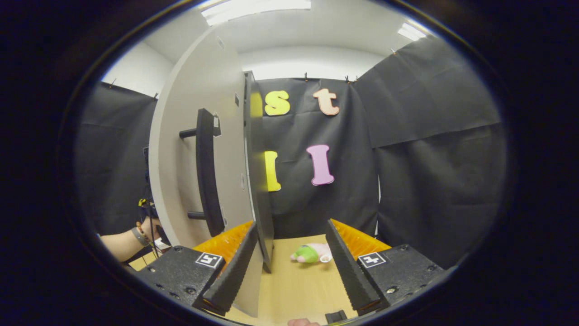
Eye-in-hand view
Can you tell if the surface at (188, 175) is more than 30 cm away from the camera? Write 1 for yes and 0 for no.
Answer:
0
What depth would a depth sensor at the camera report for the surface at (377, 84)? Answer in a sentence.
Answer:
In camera coordinates, the surface at (377, 84) has a depth of 74.6 cm.
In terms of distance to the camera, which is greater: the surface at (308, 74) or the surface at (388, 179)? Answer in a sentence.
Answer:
Of the surface at (308, 74) and the surface at (388, 179), the more distant from the viewpoint is the surface at (308, 74).
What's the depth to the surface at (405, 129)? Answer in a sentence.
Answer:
The picture puts the surface at (405, 129) at a depth of 63.8 cm.
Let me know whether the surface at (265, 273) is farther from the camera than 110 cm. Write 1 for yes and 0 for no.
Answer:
0
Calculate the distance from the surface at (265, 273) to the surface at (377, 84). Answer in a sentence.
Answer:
Going straight from the surface at (265, 273) to the surface at (377, 84) covers 146.1 cm.
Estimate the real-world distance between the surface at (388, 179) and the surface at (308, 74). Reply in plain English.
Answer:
Straight-line distance, the surface at (388, 179) to the surface at (308, 74): 118.0 cm.
